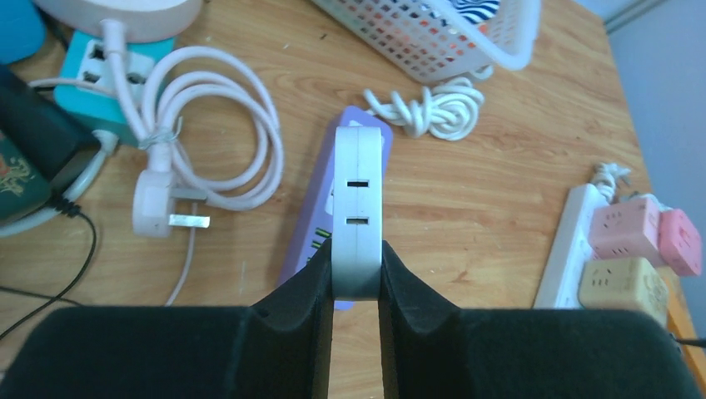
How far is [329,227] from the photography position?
25.4cm

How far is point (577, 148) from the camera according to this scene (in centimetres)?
53.4

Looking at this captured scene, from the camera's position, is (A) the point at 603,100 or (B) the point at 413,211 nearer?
(B) the point at 413,211

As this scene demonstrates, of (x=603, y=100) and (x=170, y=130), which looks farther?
(x=603, y=100)

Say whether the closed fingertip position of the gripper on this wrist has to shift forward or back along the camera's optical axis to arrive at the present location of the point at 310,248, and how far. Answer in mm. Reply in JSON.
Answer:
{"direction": "forward", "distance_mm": 95}

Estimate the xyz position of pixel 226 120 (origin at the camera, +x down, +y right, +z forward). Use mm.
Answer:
(-61, -99, 267)

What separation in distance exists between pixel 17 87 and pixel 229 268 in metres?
0.146

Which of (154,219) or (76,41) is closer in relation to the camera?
(154,219)

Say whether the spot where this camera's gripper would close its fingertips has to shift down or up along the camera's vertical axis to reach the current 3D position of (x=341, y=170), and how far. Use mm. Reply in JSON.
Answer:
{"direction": "up", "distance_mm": 29}

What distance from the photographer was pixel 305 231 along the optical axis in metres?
0.249

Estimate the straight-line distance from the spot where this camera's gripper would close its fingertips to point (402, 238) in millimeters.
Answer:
179

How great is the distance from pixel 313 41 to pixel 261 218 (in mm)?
177

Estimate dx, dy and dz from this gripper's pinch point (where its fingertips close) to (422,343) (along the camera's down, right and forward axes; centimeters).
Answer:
(0.3, 1.0, -9.4)

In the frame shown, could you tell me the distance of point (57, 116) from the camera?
182 millimetres

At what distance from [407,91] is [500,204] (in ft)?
0.541

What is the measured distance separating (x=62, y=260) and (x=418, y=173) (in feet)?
0.916

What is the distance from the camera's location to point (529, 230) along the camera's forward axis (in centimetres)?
42.2

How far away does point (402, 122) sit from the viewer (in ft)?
1.098

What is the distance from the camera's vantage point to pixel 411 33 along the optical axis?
31.2cm

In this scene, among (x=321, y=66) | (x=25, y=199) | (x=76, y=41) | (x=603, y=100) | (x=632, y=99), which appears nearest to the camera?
(x=25, y=199)

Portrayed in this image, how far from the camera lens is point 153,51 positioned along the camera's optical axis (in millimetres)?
224

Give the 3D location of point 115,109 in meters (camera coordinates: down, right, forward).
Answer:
(-0.054, -0.140, 0.203)

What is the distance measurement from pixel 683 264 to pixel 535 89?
284 mm

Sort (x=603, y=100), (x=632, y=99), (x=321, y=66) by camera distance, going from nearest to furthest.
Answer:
(x=321, y=66) < (x=603, y=100) < (x=632, y=99)

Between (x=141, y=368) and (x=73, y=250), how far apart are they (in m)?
0.224

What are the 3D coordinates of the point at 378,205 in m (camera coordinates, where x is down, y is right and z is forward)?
(0.001, 0.006, 0.119)

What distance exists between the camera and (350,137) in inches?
4.93
